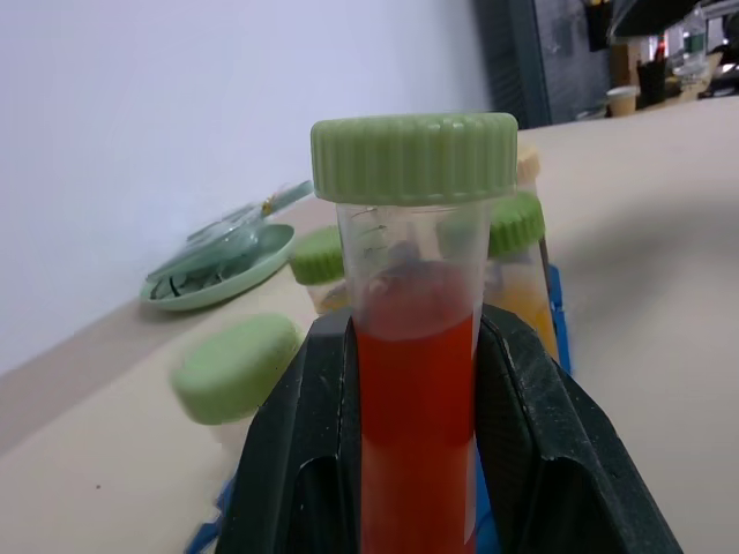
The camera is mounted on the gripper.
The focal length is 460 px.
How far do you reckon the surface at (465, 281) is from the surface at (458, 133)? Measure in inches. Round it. 1
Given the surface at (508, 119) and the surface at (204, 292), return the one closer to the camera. surface at (508, 119)
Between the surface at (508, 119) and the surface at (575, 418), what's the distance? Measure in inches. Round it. 2
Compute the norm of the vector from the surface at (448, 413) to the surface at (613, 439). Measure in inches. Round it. 1
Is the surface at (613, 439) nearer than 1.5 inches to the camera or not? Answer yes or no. No.
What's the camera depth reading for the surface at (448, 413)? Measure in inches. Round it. 3
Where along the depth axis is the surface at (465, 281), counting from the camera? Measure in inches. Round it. 3
